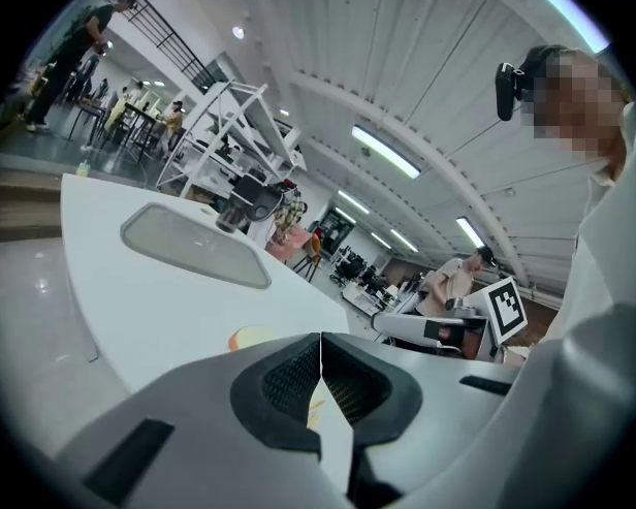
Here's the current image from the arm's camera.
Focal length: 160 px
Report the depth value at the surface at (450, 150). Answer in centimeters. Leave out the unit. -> 146.2
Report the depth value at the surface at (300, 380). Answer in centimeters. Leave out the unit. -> 7.8
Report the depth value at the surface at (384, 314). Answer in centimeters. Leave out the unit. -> 17.0
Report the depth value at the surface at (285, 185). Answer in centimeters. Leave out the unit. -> 175.0
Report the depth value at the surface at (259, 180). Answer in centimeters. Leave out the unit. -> 51.8
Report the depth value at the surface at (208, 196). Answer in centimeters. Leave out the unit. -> 189.8
